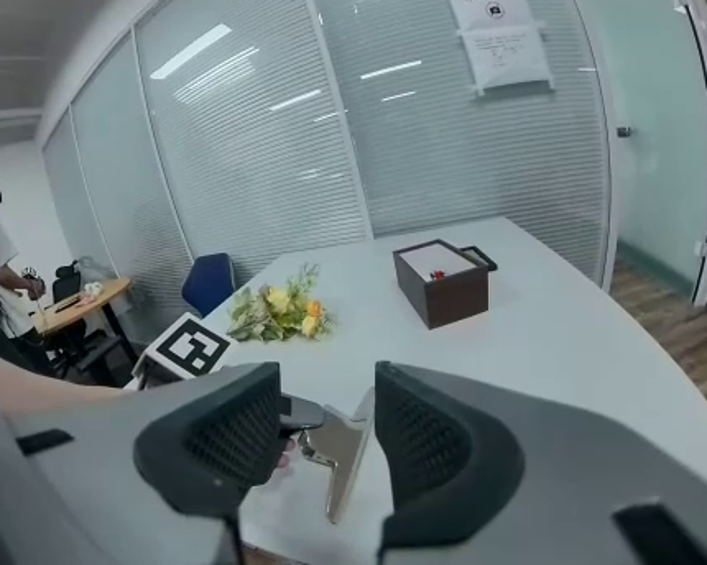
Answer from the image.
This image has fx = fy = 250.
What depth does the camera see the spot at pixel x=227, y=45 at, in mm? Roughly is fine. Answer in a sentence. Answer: The spot at pixel x=227, y=45 appears at a camera distance of 757 mm.
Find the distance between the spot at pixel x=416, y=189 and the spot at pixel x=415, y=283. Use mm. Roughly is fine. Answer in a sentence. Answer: Taking depth into account, the spot at pixel x=416, y=189 and the spot at pixel x=415, y=283 are 612 mm apart.
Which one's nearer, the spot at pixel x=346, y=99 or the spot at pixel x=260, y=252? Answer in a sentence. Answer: The spot at pixel x=346, y=99 and the spot at pixel x=260, y=252 differ in depth, and the closer of them is the spot at pixel x=346, y=99.
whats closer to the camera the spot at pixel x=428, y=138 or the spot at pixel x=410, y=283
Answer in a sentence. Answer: For the spot at pixel x=428, y=138 versus the spot at pixel x=410, y=283, closer to the camera is the spot at pixel x=410, y=283.
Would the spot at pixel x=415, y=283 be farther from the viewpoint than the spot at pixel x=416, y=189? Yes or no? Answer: no
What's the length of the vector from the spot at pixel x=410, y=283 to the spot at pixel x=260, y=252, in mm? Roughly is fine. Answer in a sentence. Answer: The 3D distance between the spot at pixel x=410, y=283 and the spot at pixel x=260, y=252 comes to 948 mm.
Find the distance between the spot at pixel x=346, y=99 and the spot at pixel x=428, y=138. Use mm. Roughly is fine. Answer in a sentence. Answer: The straight-line distance between the spot at pixel x=346, y=99 and the spot at pixel x=428, y=138 is 366 mm.
